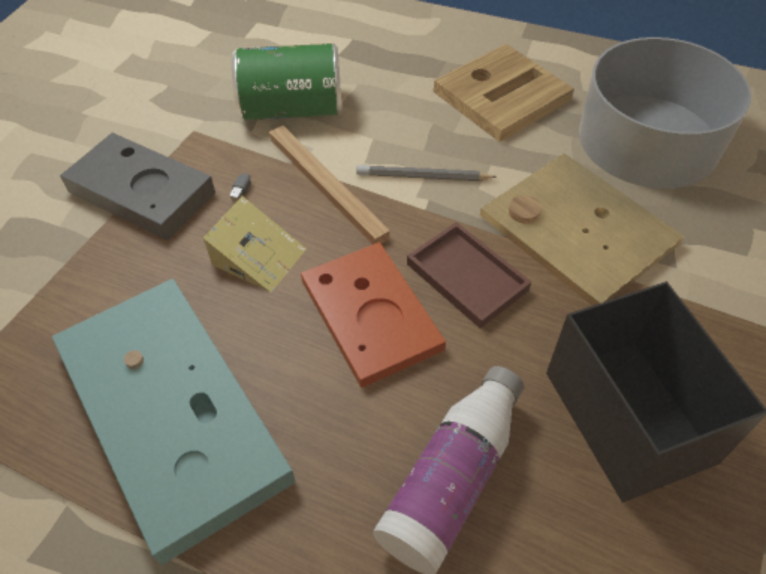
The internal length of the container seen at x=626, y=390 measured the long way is 4.4 inches.
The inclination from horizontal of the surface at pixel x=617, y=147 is 88°.
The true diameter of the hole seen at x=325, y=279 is 0.5 inches.
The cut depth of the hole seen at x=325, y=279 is 0.4 inches.
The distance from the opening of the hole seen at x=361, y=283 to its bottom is 0.5 inches.
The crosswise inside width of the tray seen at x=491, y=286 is 2.2 inches.
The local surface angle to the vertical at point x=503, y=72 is 89°.
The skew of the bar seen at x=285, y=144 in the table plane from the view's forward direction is 37°.
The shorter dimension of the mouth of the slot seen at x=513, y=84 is 0.6 inches.
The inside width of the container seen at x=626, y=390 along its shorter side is 3.2 inches.
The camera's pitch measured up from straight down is 37°.
